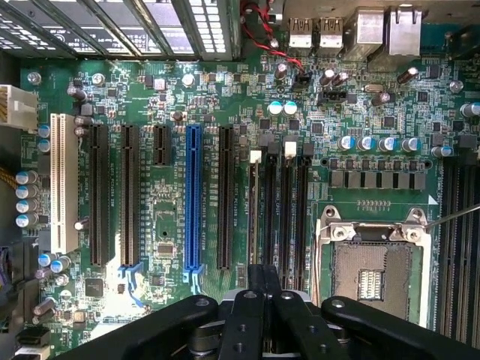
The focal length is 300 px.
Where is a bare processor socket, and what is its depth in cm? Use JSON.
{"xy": [371, 273], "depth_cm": 19.1}
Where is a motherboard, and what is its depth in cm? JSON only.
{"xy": [157, 187], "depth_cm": 19.3}
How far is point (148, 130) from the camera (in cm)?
19.2
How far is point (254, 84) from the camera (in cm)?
18.9
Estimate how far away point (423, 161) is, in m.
0.189
